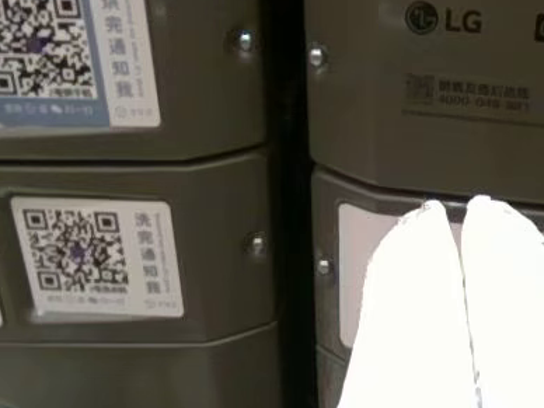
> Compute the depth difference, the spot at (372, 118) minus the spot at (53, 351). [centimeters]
-13.9cm
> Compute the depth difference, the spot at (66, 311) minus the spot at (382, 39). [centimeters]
14.6cm
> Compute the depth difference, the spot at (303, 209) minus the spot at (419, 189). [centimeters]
10.7cm
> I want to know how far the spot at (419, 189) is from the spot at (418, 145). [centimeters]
2.7cm
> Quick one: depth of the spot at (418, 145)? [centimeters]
49.2cm
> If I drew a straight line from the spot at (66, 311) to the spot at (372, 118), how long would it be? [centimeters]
25.4cm
